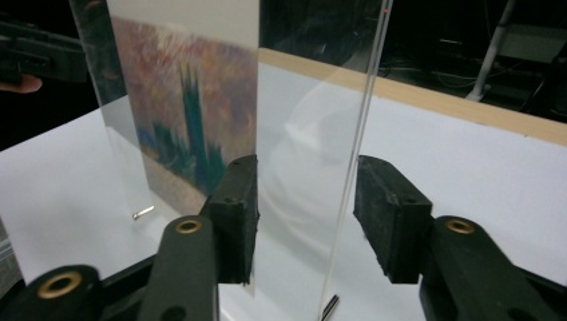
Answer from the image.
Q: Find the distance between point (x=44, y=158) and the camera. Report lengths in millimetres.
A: 441mm
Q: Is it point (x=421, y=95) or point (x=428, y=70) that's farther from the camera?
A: point (x=428, y=70)
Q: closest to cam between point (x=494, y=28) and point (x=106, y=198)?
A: point (x=106, y=198)
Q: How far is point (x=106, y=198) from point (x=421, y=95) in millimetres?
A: 513mm
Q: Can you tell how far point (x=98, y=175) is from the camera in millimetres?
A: 398mm
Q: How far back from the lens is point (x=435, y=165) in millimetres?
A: 351mm
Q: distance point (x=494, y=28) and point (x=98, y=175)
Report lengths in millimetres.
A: 2066mm
